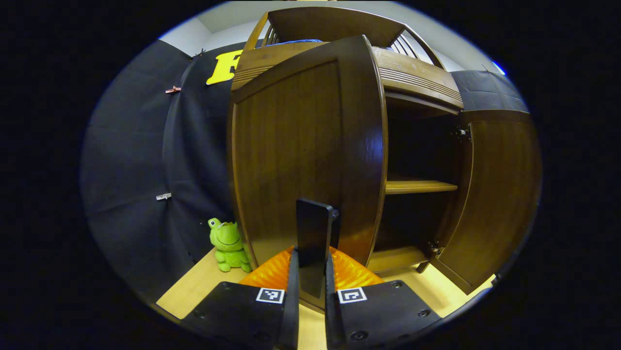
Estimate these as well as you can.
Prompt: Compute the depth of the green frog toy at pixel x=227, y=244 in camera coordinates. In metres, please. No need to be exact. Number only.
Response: 0.42

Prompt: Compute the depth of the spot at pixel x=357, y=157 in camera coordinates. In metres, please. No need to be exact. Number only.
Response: 0.13

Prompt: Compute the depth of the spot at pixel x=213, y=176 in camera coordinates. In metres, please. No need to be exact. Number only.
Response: 0.65

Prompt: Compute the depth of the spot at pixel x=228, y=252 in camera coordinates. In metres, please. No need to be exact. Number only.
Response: 0.43

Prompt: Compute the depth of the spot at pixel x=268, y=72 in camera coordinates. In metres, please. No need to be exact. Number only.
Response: 0.17

